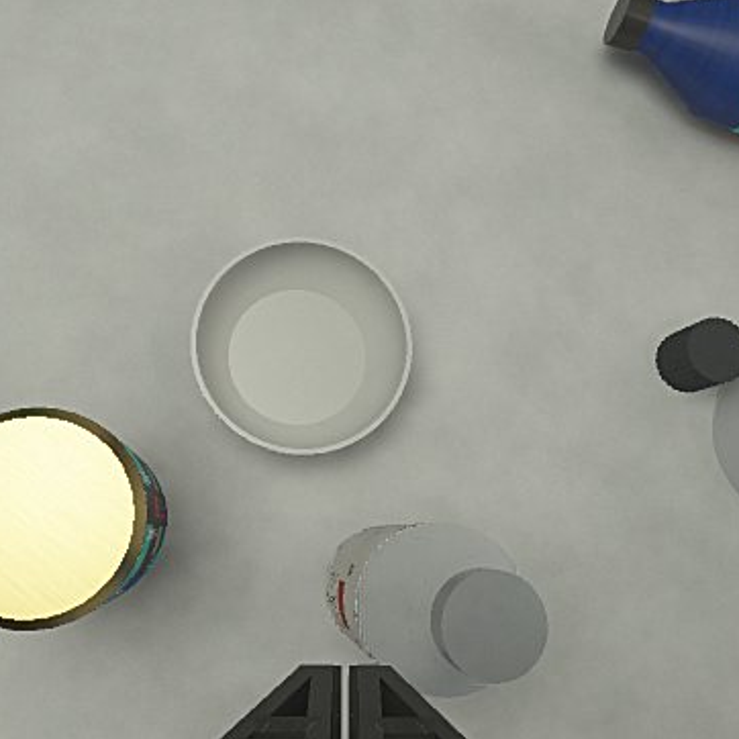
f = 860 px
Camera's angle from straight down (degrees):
14
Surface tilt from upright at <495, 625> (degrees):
90
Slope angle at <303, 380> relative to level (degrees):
0
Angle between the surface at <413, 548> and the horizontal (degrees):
66
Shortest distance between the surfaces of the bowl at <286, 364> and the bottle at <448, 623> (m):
0.04
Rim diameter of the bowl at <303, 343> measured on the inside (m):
0.09
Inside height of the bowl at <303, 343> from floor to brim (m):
0.03
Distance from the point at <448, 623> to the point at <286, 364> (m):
0.20
